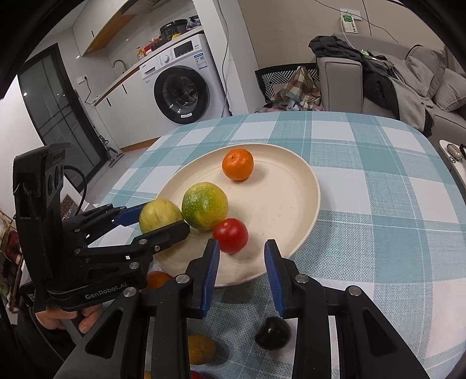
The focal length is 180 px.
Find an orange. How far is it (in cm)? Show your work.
Position in the image: (238, 162)
Edges: (237, 148), (237, 180)
Span in pixels = 180 - 148 = 32 px
True span ~ 4.0 cm
Distance = focal length * true span / span in pixels = 180 * 4.0 / 32 = 22.5 cm
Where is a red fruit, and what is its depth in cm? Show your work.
Position in the image: (230, 232)
Edges: (222, 220), (240, 250)
Span in pixels = sqrt((240 - 222)**2 + (250 - 220)**2) = 35 px
True span ~ 2.9 cm
Distance = focal length * true span / span in pixels = 180 * 2.9 / 35 = 14.9 cm
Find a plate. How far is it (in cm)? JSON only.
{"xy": [277, 203], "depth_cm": 19.1}
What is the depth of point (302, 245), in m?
0.155
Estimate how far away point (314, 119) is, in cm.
31.1
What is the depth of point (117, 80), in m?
1.113
